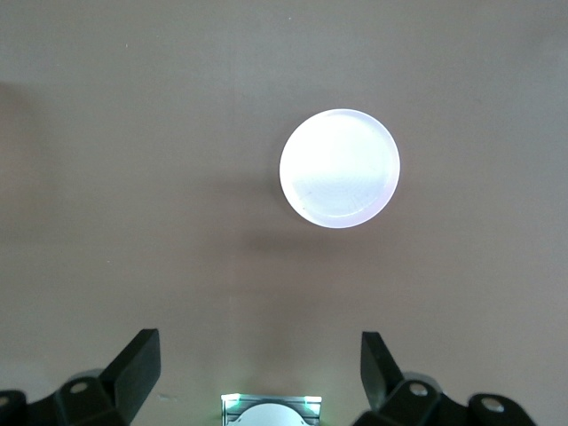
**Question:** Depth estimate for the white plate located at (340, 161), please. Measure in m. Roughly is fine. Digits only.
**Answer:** 0.54

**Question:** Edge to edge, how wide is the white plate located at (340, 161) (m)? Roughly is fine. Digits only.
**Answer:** 0.19

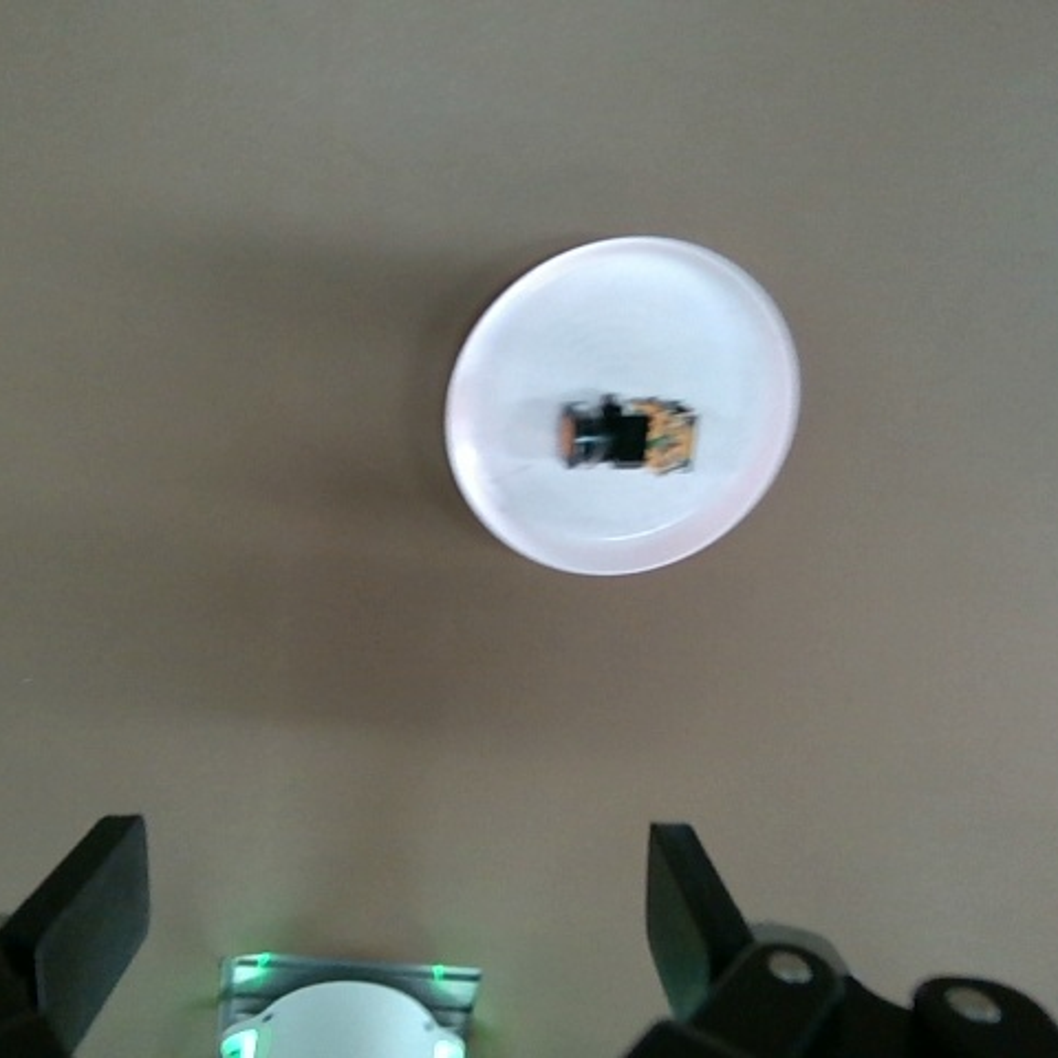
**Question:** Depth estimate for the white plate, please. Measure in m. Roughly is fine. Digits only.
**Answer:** 0.44

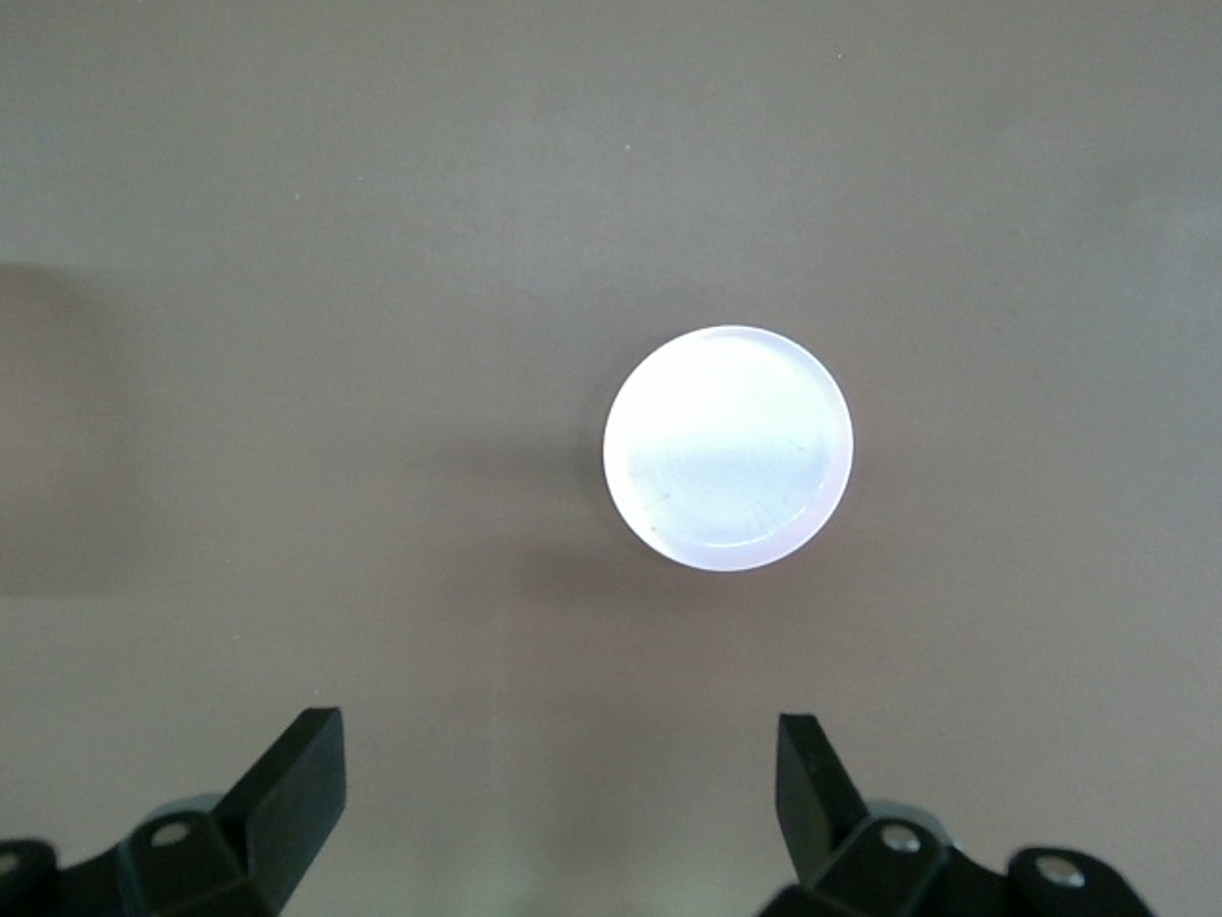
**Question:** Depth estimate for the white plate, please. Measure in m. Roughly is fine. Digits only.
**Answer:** 0.56

